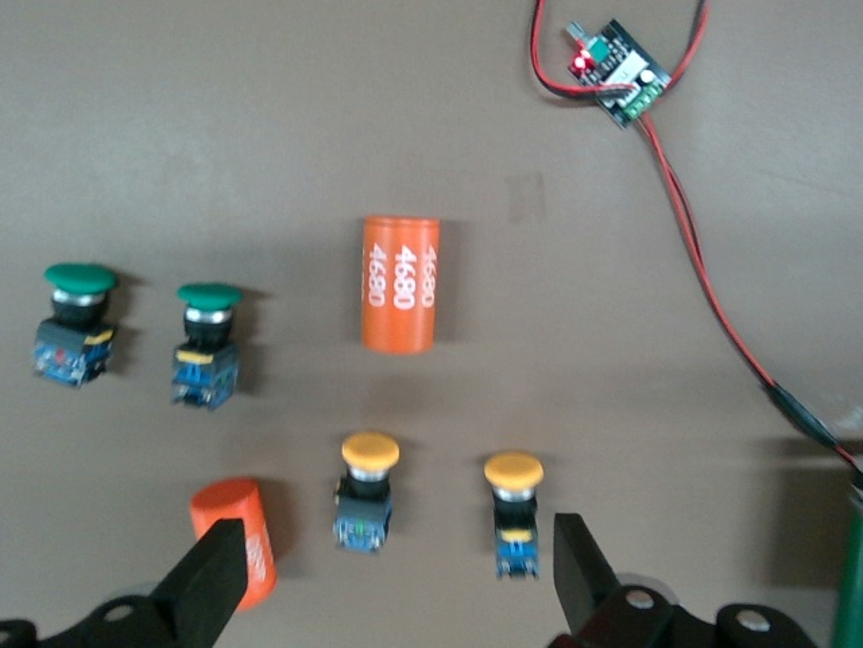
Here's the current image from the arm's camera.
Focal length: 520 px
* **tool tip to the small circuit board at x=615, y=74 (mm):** 272
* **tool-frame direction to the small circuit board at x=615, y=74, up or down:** up
